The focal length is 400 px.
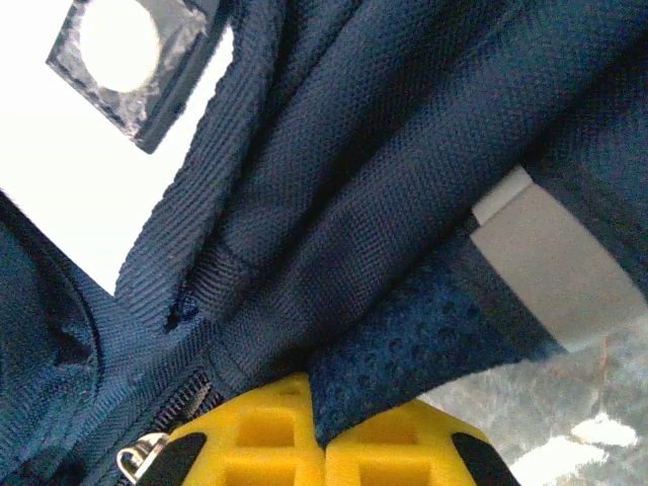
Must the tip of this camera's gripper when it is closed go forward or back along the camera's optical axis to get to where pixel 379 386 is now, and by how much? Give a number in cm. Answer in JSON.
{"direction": "back", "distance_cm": 2.7}

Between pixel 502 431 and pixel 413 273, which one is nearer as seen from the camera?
pixel 413 273

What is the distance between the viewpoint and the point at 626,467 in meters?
0.113

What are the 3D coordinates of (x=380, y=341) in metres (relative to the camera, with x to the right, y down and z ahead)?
(0.009, 0.018, 0.069)

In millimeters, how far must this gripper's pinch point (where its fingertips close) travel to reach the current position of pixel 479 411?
65

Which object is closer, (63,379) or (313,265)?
(313,265)

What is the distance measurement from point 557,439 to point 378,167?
10.8cm

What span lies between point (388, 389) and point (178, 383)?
7.4 cm

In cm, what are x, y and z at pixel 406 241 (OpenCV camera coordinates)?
(1.4, 0.0, 7.1)

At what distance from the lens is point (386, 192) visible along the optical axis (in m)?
0.070

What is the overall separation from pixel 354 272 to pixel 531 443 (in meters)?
0.095

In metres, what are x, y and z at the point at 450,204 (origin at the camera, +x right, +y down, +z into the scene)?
(0.021, -0.006, 0.068)

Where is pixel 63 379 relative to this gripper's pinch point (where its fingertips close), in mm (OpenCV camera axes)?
(-90, 12, 39)

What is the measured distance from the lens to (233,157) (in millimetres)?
75

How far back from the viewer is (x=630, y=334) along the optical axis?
4.36 inches

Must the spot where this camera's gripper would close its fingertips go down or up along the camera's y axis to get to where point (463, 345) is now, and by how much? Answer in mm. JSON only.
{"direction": "up", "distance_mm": 18}

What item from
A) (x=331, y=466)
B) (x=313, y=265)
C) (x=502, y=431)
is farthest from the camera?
(x=502, y=431)

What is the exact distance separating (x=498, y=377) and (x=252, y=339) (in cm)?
8.6

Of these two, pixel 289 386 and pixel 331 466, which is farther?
pixel 289 386

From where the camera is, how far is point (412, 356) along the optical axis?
0.066 meters

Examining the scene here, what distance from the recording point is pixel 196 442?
6.1cm

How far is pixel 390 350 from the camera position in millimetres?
68

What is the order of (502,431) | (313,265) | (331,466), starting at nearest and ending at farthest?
1. (331,466)
2. (313,265)
3. (502,431)

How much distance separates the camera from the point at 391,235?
0.235ft

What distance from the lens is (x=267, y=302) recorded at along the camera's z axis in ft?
0.267

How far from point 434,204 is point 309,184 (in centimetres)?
2.3

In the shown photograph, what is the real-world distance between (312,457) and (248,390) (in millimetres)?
30
